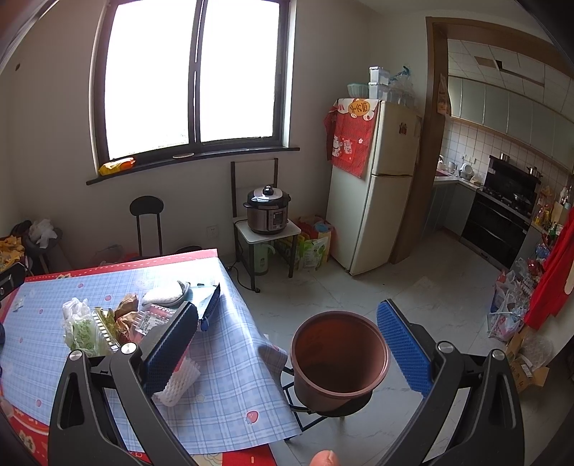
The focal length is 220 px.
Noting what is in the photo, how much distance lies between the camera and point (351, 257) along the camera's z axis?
171.7 centimetres

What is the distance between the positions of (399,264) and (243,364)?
1.974m

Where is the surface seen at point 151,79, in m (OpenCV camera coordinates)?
(-0.906, -1.073, 0.984)

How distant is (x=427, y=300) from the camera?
1.530m

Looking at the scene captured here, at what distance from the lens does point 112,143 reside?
1.061 meters

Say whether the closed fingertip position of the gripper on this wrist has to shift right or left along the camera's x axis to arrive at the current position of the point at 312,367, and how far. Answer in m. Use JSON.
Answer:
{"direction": "right", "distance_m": 0.084}

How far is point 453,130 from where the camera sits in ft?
7.953

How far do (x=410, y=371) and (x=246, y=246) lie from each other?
149.4 cm

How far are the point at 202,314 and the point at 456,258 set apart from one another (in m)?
2.760

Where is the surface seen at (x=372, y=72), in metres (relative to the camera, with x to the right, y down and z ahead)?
(0.580, -1.114, 1.086)

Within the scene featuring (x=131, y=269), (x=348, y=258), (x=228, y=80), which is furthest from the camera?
(x=348, y=258)

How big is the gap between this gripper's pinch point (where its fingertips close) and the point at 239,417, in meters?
0.349

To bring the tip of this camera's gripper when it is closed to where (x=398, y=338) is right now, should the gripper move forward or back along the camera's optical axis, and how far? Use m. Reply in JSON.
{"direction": "back", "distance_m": 0.042}

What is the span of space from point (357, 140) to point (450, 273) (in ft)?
5.517

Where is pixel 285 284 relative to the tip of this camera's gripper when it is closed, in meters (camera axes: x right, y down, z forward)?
(-0.004, 0.314, 1.549)

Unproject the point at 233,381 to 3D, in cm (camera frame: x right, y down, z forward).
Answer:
(-10.3, 28.4, 36.2)

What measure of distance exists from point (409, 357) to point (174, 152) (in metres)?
1.641

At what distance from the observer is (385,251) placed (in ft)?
5.944

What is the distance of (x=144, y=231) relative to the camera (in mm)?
1354

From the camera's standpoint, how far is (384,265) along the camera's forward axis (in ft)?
6.297

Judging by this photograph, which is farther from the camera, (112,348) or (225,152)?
(225,152)

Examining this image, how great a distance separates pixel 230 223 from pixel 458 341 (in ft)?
6.621

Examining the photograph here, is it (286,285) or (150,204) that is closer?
(150,204)

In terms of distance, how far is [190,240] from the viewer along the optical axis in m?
1.603

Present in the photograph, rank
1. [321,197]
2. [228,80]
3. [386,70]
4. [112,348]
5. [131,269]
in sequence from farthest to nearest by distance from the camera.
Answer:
[321,197] → [228,80] → [386,70] → [131,269] → [112,348]

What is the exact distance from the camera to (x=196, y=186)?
142.4 centimetres

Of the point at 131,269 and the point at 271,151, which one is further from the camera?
the point at 271,151
